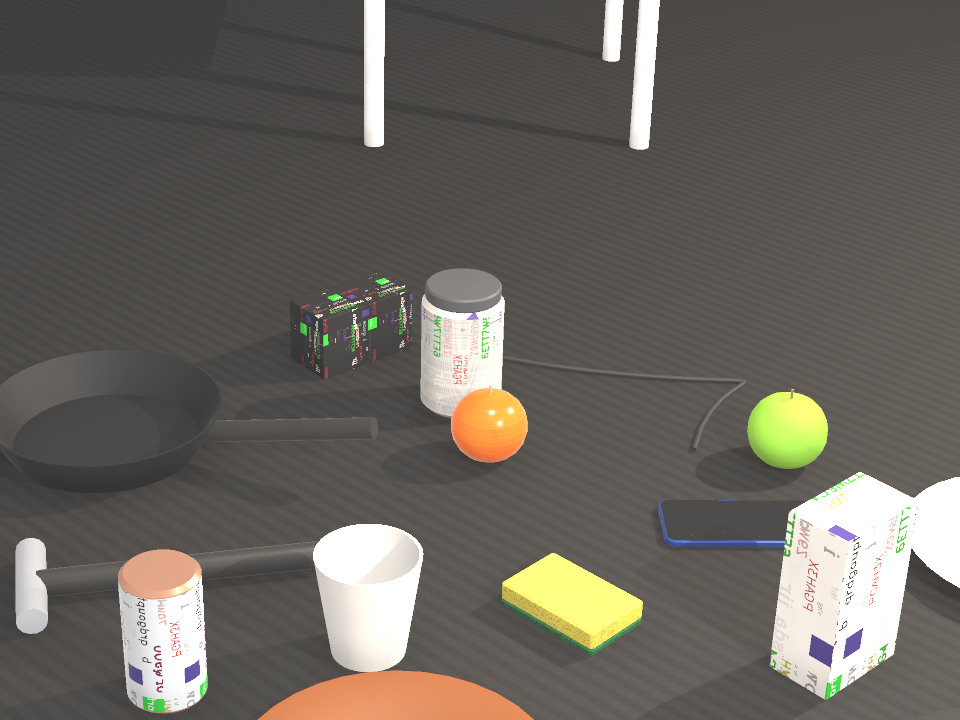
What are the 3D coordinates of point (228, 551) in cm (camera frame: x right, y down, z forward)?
(-22.8, 17.3, 165.1)

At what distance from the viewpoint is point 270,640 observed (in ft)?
5.18

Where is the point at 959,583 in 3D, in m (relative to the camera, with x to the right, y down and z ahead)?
(0.433, 0.202, 1.649)

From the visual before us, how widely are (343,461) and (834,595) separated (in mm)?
565

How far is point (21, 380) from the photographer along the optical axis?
189.4 cm

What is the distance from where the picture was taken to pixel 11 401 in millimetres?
1876

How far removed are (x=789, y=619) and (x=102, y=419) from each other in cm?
76.3

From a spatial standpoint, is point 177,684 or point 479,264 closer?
point 177,684

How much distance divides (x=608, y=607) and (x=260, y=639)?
0.30m

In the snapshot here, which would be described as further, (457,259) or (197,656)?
(457,259)

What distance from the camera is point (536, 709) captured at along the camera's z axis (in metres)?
1.51

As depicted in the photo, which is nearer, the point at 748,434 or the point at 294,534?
the point at 294,534

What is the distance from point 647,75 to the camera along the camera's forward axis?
255.9 cm

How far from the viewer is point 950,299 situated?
2207 millimetres

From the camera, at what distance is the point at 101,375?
194.0 centimetres

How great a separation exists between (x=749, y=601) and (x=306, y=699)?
0.42m

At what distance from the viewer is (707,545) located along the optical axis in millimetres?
1720
